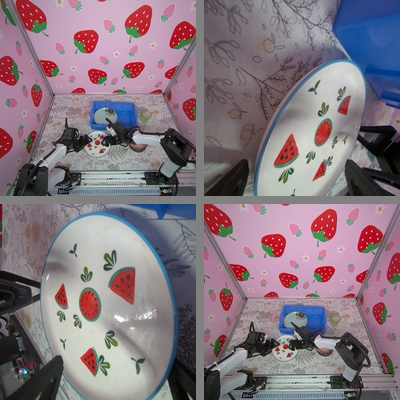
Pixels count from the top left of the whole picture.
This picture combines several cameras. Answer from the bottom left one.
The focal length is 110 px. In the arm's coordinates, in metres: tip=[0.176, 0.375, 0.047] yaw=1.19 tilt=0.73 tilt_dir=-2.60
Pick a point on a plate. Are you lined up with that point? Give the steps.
Plate: pixel (108, 305)
Going straight down, the gripper lands at: (127, 349)
Offset right in the picture ≈ -0.024 m
Offset up in the picture ≈ 0.042 m
Picture right, in the arm's axes = (cos(yaw), sin(yaw)) = (cos(1.19), sin(1.19)) = (0.372, 0.928)
Picture up, in the arm's axes = (-sin(yaw), cos(yaw)) = (-0.928, 0.372)
Move = offset right × picture right + offset up × picture up = -0.024 × (0.372, 0.928) + 0.042 × (-0.928, 0.372) = (-0.048, -0.007) m
New position = tip + move = (0.176, 0.375) + (-0.048, -0.007) = (0.128, 0.368) m
Distance to move = √((-0.048)² + (-0.007)²) = 0.049 m
Lined up (within 0.02 m)? 0.049 ≥ 0.02, so no
